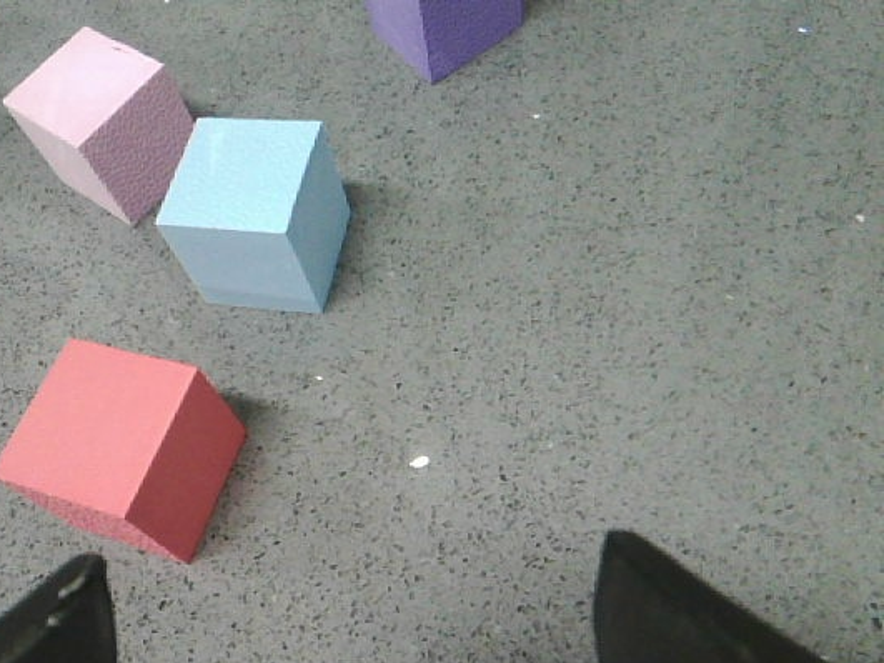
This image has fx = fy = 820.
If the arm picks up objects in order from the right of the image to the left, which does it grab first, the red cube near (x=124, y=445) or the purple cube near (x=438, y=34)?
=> the purple cube
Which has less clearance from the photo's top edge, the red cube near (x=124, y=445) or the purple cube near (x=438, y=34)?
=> the purple cube
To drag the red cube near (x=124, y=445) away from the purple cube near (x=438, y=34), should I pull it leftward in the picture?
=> yes
